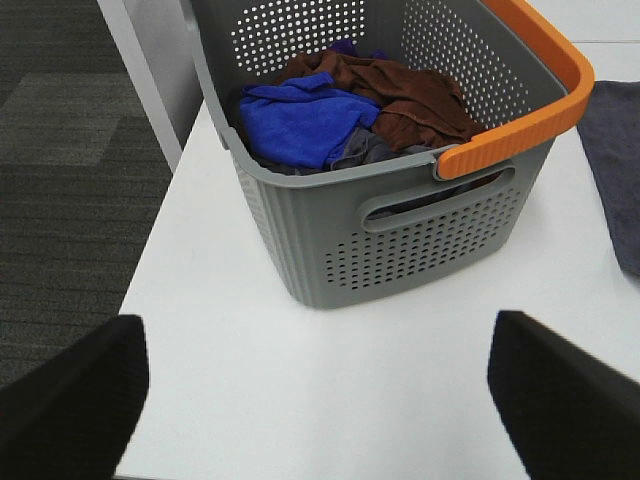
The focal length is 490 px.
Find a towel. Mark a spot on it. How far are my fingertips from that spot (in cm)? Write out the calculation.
Where the fingertips would meet: at (317, 347), depth: about 12.1 cm
Towel: at (301, 122), depth: about 51.0 cm
Ahead = object depth - fingertip depth = 51.0 - 12.1 = 38.9 cm
Right of the fingertips: about -1.7 cm
Down from the fingertips: about -13.1 cm
Distance = sqrt(ahead^2 + right^2 + down^2) = sqrt(38.9^2 + (-1.7)^2 + (-13.1)^2) = 41.1 cm
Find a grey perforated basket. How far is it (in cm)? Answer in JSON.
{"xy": [338, 254], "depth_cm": 37.9}
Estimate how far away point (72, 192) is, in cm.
154.4
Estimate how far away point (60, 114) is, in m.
1.79
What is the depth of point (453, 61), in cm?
52.3
